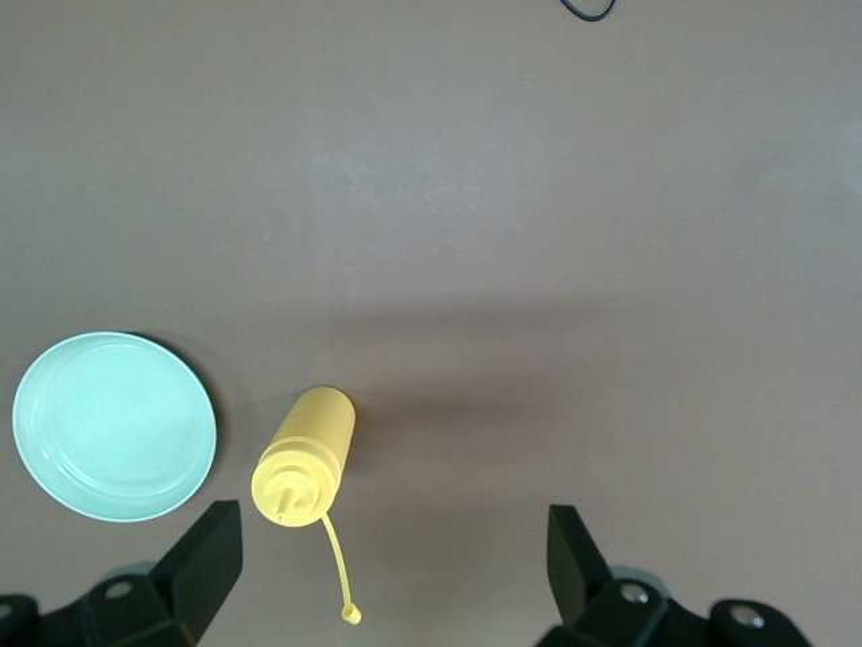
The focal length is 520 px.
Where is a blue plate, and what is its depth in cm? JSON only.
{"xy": [112, 417], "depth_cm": 53.1}
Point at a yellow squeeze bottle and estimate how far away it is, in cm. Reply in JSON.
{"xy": [298, 475], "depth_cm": 37.7}
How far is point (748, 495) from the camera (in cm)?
57.2
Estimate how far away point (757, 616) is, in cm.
9.3
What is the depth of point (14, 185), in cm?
49.6
